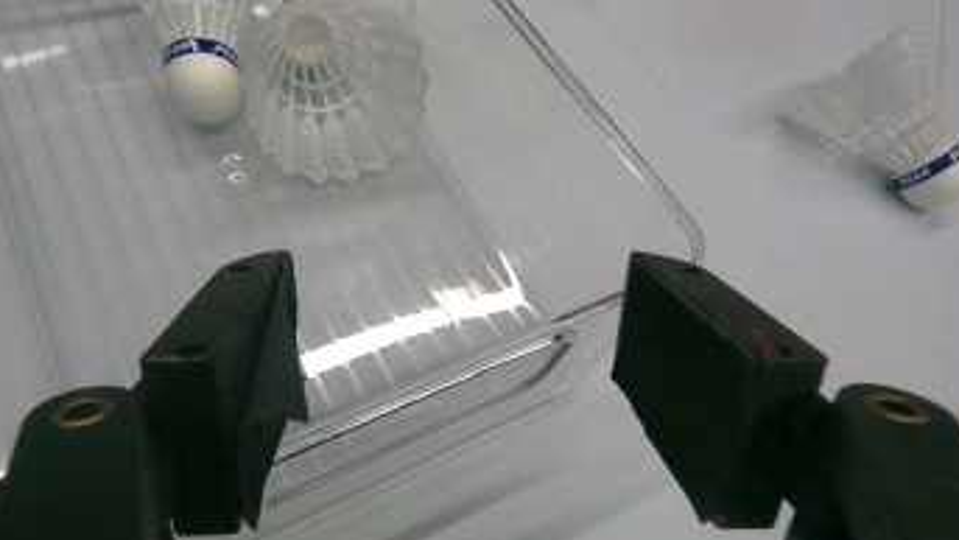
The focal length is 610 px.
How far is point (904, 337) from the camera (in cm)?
24.0
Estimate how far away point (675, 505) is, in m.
0.191
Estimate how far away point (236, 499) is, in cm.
8.2
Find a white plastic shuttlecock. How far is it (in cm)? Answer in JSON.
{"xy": [334, 74], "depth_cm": 23.6}
